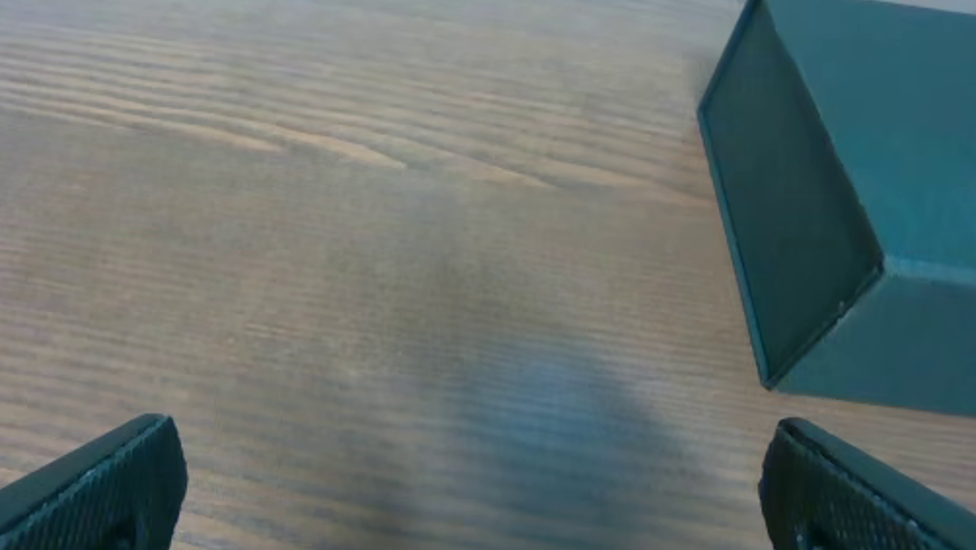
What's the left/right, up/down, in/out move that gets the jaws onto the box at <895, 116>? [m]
Estimate: 0.167 metres to the right, 0.004 metres up and 0.168 metres forward.
